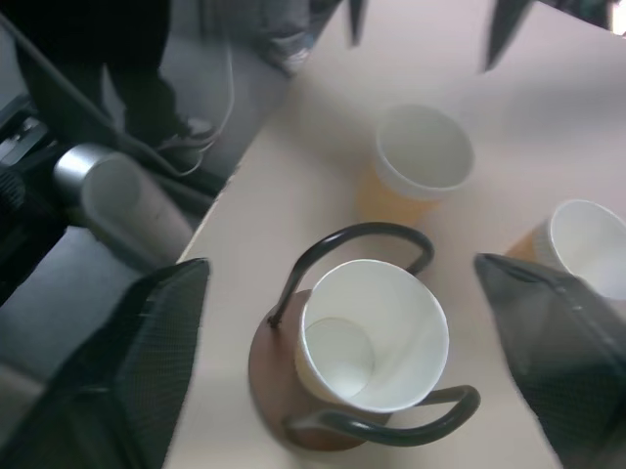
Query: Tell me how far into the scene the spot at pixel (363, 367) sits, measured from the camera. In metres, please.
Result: 0.262m
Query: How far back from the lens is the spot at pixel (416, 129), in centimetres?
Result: 28.5cm
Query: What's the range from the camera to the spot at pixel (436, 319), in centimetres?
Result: 18.9cm
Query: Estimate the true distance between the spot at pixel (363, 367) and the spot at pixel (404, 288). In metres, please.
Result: 0.087m
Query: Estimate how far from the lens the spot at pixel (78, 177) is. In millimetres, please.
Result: 357mm
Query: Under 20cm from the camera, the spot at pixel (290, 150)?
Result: no
